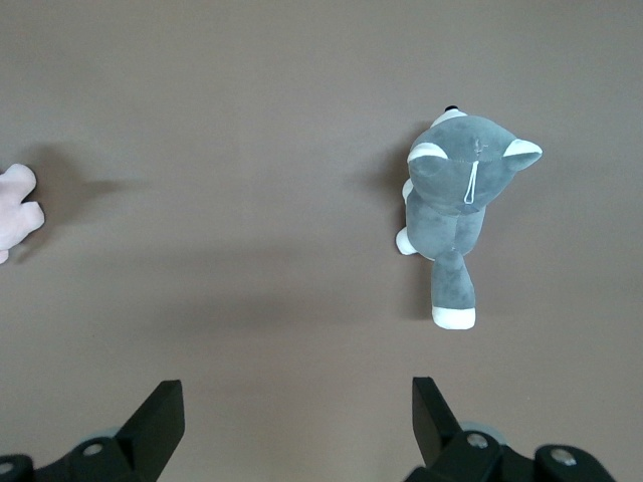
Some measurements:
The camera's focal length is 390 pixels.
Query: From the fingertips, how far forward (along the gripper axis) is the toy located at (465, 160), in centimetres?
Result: 25.4
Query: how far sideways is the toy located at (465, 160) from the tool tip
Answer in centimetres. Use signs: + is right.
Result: 16.1
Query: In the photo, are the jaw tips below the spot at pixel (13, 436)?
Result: no
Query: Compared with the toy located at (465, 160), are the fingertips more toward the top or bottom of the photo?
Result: bottom
